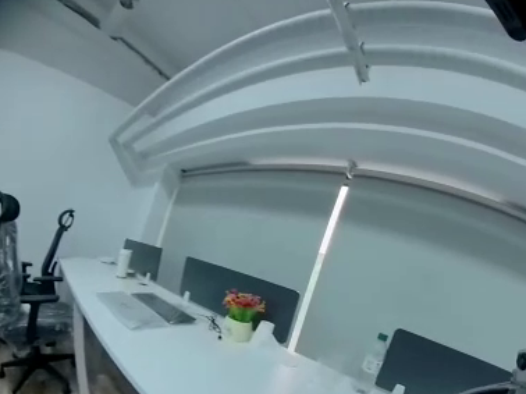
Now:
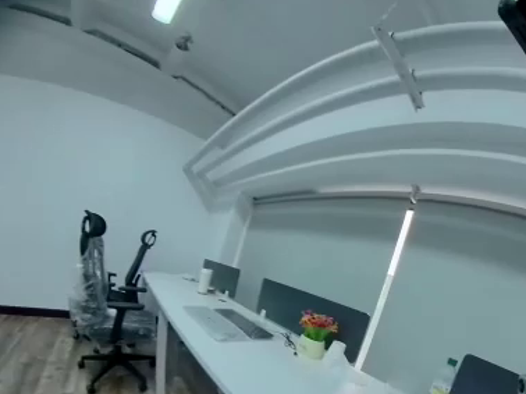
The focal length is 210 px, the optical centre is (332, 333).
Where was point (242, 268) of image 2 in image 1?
[165, 246]
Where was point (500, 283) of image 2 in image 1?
[431, 261]
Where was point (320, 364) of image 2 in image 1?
[247, 346]
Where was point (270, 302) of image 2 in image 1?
[193, 283]
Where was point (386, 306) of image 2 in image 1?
[317, 285]
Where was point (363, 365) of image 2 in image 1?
[296, 345]
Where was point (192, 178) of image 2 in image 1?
[118, 149]
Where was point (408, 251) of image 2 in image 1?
[341, 227]
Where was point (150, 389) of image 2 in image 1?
[74, 391]
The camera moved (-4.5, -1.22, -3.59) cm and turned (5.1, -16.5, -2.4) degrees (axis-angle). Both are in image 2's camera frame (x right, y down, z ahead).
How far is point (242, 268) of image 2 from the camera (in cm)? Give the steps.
Same point in image 1: (165, 246)
Lens distortion: too large to triangulate
Estimated depth ≈ 209.1 cm
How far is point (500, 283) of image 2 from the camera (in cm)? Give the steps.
Same point in image 1: (431, 261)
Lens distortion: too large to triangulate
Estimated depth ≈ 82.9 cm
